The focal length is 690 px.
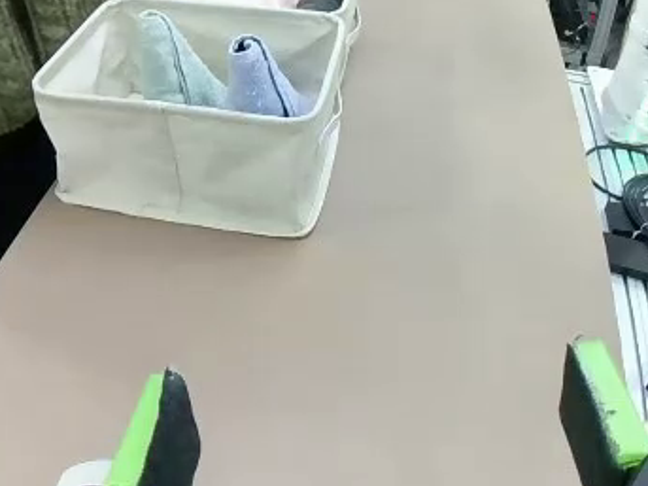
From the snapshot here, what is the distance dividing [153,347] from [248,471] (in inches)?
5.55

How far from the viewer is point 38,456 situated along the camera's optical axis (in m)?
0.485

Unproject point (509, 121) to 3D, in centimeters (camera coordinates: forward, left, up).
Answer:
(83.8, -23.6, 15.0)

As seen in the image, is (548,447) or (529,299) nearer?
(548,447)

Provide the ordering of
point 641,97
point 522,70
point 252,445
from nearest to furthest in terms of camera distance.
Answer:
1. point 252,445
2. point 522,70
3. point 641,97

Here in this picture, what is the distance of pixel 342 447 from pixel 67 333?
257 millimetres

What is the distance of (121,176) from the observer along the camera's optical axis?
2.109 feet

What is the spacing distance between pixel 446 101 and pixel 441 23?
0.225 m

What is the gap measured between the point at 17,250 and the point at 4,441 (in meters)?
0.213

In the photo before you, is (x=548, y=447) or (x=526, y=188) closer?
(x=548, y=447)

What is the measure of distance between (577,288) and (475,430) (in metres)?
0.200

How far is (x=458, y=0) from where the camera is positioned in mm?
1081

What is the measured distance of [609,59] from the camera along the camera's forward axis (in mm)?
2651

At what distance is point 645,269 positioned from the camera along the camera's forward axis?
853mm

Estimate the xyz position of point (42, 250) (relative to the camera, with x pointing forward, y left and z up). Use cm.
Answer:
(63.4, 27.5, -1.1)

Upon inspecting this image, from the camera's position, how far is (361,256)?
66.0 cm

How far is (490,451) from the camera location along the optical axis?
519mm

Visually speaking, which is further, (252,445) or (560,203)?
(560,203)

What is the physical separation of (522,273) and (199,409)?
1.098 feet

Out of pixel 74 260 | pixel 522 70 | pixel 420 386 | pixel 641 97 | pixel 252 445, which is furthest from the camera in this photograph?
pixel 641 97

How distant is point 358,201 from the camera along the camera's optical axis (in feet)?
2.344

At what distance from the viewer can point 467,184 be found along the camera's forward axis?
2.449 ft

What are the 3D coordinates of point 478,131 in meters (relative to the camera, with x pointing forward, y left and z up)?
(0.816, -0.190, 0.134)
